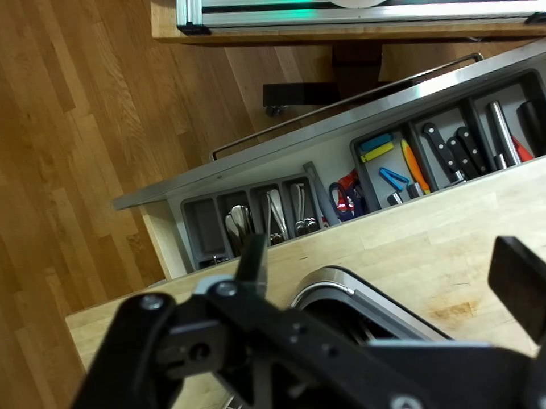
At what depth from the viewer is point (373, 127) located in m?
0.749

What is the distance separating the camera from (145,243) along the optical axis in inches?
66.56

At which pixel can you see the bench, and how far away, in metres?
(432, 238), 0.577 metres

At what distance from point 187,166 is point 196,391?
1.073 meters

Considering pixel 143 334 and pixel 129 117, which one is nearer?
pixel 143 334

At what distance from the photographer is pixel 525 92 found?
0.708 meters

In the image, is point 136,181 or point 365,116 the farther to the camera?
point 136,181

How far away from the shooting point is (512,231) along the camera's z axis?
556 mm

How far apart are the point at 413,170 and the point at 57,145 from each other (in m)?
1.495

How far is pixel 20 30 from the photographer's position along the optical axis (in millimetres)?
1707

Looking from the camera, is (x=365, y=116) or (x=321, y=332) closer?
(x=321, y=332)

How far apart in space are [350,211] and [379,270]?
196 millimetres

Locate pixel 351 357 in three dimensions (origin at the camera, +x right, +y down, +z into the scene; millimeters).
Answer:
(16, 30, 82)

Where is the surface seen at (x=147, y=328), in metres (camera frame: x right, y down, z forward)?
(-0.029, 0.029, 0.100)

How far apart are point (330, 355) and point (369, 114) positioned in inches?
22.88

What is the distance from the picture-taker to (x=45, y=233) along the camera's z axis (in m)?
1.771

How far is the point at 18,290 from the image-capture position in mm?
1823

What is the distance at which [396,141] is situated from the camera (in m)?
0.754
